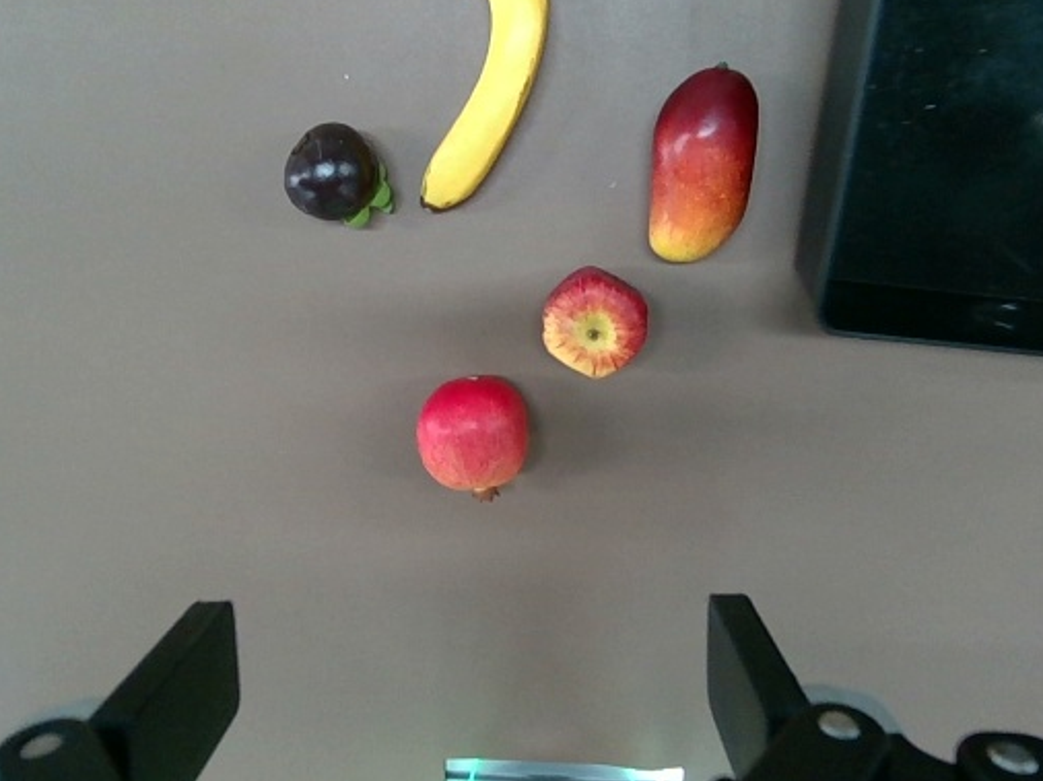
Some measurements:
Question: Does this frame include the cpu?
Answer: No.

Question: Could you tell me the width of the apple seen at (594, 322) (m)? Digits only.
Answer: 0.065

